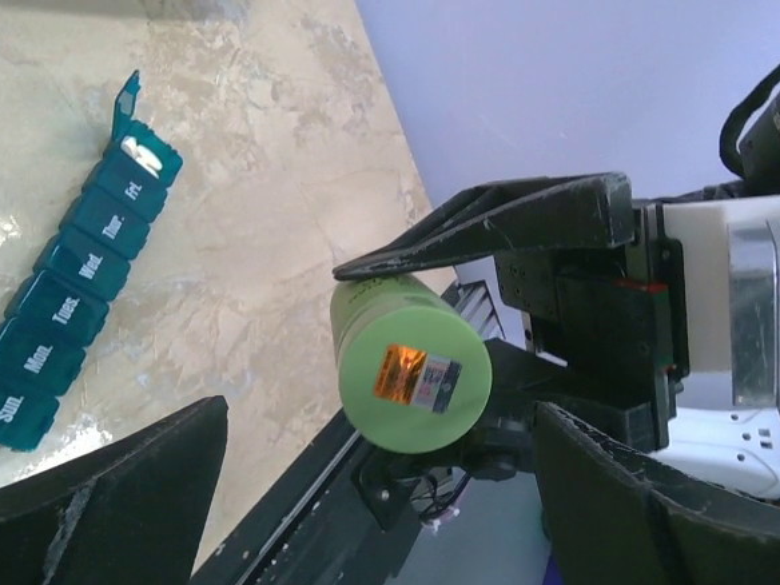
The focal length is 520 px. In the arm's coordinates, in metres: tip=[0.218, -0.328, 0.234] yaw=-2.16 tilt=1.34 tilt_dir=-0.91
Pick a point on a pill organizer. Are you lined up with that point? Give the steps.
Pill organizer: at (30, 359)
Where the gripper would land, going straight down: (41, 452)
Gap right in the picture ≈ -0.024 m
Gap up in the picture ≈ 0.041 m
Picture right, in the arm's axes = (cos(yaw), sin(yaw)) = (cos(-2.16), sin(-2.16)) = (-0.556, -0.831)
Picture up, in the arm's axes = (-sin(yaw), cos(yaw)) = (0.831, -0.556)
Move = gap right * picture right + gap up * picture up = -0.024 * (-0.556, -0.831) + 0.041 * (0.831, -0.556) = (0.047, -0.003) m
Target = tip + move = (0.218, -0.328) + (0.047, -0.003) = (0.265, -0.331) m
Distance to move = sqrt(0.047^2 + (-0.003)^2) = 0.047 m
Lined up (within 0.02 m)? 0.047 >= 0.02, so no
